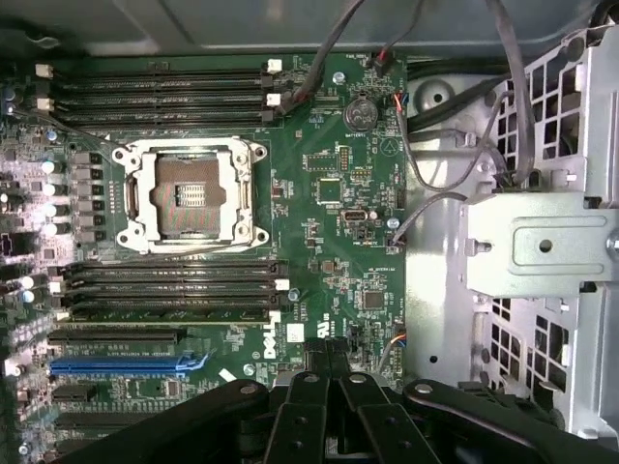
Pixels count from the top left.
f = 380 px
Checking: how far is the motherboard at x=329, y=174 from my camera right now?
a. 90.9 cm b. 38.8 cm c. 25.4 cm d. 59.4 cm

c.

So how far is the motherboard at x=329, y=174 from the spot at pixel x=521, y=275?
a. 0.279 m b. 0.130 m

b.

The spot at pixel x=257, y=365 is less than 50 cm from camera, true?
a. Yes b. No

a.

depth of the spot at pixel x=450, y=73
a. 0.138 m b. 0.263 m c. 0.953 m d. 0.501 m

b.

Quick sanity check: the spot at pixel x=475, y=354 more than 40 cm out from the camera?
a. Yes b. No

b.

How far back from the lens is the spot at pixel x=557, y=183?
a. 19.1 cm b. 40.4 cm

a.

